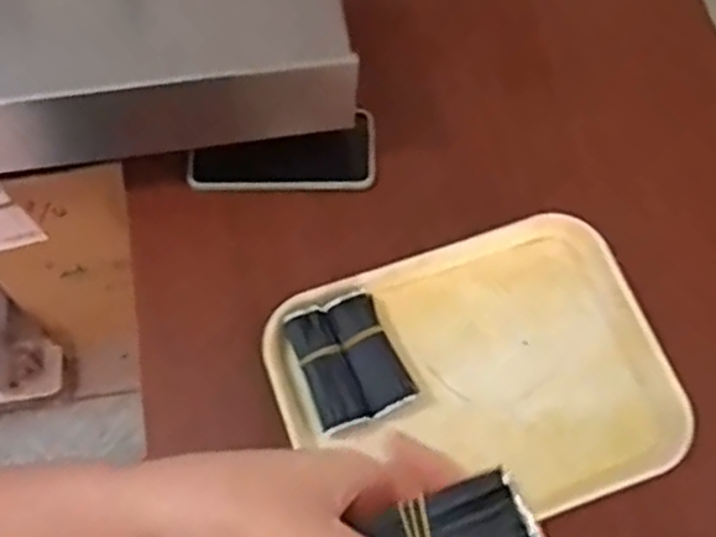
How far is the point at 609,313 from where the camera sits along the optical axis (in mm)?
698

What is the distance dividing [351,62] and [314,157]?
119 mm

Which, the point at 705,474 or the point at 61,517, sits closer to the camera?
the point at 61,517

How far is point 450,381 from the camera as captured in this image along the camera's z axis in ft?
2.242

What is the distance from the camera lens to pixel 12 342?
128.1cm

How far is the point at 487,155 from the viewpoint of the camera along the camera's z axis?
0.821 metres

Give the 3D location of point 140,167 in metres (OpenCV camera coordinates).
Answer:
(-0.189, -0.087, 0.714)

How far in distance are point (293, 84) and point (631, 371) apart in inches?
14.04

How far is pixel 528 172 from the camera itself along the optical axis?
822mm

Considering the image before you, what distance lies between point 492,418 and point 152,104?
0.365 metres

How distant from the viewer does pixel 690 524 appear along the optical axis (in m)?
0.676

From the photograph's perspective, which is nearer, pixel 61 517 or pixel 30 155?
pixel 61 517

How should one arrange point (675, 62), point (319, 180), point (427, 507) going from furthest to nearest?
1. point (675, 62)
2. point (319, 180)
3. point (427, 507)

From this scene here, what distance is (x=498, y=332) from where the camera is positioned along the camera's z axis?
0.699m

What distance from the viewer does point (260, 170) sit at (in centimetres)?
72.7

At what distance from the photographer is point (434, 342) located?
693mm

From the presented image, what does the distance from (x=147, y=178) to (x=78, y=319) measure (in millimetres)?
606

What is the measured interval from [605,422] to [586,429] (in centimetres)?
1.6

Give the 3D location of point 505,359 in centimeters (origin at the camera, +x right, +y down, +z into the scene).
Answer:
(12.3, 7.6, 69.2)

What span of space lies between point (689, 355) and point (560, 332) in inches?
6.02

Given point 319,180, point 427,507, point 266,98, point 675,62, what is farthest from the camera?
point 675,62

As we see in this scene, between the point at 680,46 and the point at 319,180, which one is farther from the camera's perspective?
the point at 680,46

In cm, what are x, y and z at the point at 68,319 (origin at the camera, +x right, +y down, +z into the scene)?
(-43.9, 7.8, 126.0)
